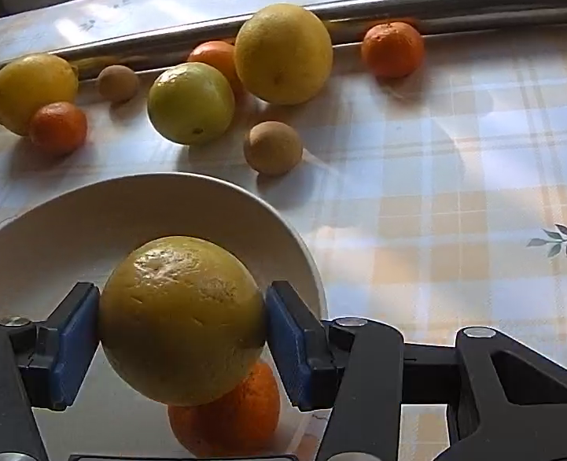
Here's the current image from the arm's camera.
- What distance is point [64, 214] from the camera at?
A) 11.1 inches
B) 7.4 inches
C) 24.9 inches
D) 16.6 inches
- A
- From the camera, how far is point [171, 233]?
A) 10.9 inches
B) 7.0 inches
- A
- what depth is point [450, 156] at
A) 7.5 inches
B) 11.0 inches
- B
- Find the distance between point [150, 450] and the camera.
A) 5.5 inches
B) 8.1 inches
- B
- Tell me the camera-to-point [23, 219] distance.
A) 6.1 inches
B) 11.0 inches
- B
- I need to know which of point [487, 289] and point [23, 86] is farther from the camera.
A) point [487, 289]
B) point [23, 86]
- B
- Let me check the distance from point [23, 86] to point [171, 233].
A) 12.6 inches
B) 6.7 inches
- B
